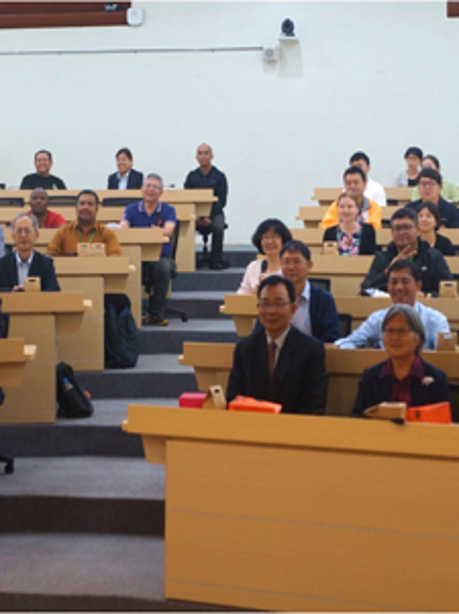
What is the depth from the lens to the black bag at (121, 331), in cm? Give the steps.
Opposite edges: (121, 294), (121, 369)
Physical size across the view ≈ 36.1 cm
Apparent size = 369 − 294 = 75 px
Focal length ≈ 1180 px
Distance from the camera = focal length × physical size / apparent size = 1180 × 36.1 / 75 = 568.0 cm
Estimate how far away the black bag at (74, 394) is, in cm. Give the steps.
Opposite edges: (64, 362), (66, 419)
Physical size across the view ≈ 24.0 cm
Apparent size = √((66 − 64)² + (419 − 362)²) = 57 px
Distance from the camera = focal length × physical size / apparent size = 1180 × 24.0 / 57 = 496.8 cm
